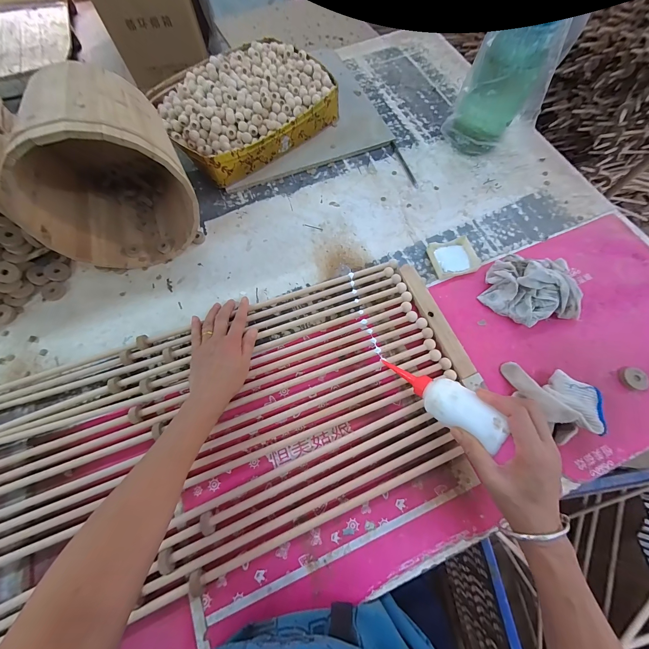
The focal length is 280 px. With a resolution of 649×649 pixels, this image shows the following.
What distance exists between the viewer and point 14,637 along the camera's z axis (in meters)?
0.207

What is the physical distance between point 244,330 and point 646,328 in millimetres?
660

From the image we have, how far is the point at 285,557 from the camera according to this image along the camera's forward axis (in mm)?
354

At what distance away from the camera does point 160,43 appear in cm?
142.3

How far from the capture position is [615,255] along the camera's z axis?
50.4 cm

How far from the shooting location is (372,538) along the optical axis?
360 millimetres

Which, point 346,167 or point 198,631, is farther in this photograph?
point 346,167

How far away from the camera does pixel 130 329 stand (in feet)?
1.547

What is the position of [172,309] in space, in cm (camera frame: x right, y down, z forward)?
(-26.6, -2.7, 48.3)

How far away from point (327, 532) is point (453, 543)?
16.3 centimetres

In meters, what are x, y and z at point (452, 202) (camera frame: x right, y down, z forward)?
(0.262, -0.249, 0.563)

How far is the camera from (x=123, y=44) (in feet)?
4.552

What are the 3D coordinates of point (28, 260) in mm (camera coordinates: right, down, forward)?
(-511, -110, 475)

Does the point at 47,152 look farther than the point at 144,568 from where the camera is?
Yes

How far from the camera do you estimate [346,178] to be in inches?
23.31

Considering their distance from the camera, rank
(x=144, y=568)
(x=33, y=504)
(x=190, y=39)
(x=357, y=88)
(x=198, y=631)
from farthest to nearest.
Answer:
(x=190, y=39) > (x=357, y=88) > (x=33, y=504) > (x=198, y=631) > (x=144, y=568)

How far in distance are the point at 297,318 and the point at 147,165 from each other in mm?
436

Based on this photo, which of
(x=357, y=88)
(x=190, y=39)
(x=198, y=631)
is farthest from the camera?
(x=190, y=39)

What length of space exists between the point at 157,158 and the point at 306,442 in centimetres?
44.8

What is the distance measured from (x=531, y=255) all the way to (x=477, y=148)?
255 millimetres

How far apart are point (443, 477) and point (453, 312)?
0.861 feet

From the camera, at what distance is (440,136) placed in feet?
2.048

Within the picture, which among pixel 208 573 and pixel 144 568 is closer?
pixel 144 568
